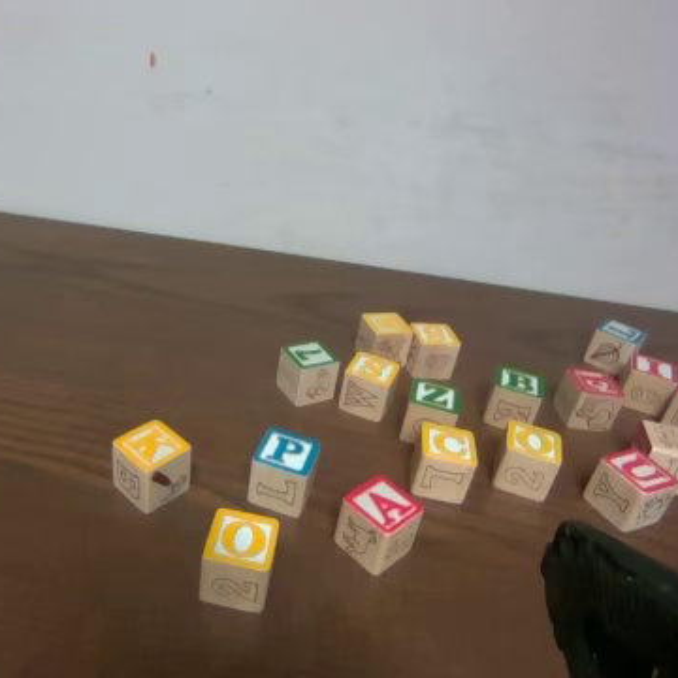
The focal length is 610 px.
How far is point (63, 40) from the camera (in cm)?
56.4
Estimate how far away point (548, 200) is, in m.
0.56
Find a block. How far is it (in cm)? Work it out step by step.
Position in the image: (242, 537)
Endpoints: (228, 607), (248, 513)
Size in pixels = sqrt((248 - 228)^2 + (607 - 513)^2) = 96 px
True size: about 4.1 cm
Depth = focal length * true size / size in pixels = 610 * 4.1 / 96 = 26.1 cm
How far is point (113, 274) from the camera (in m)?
0.55
